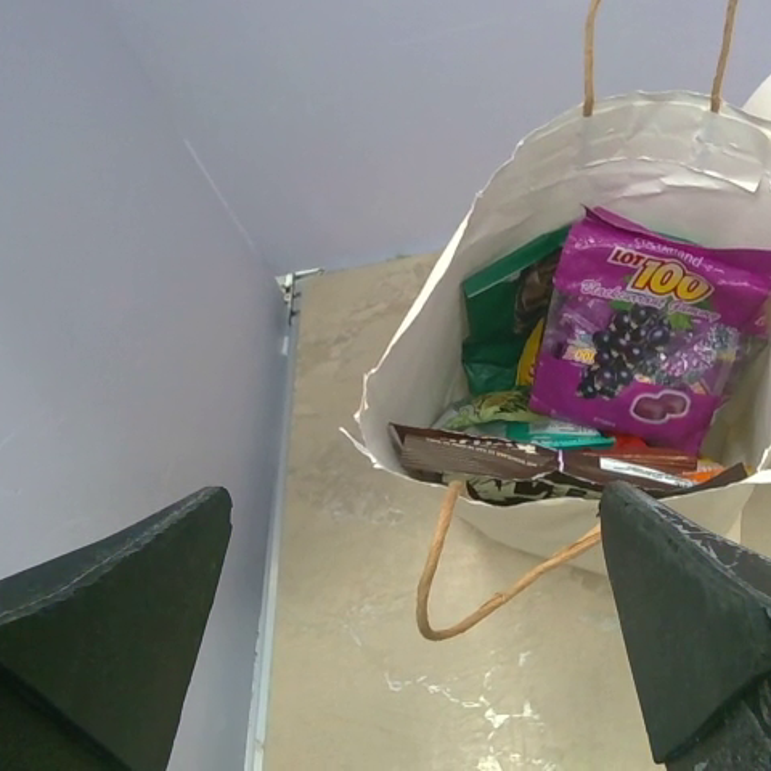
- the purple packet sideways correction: 15.1 cm to the right
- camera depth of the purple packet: 42.5 cm
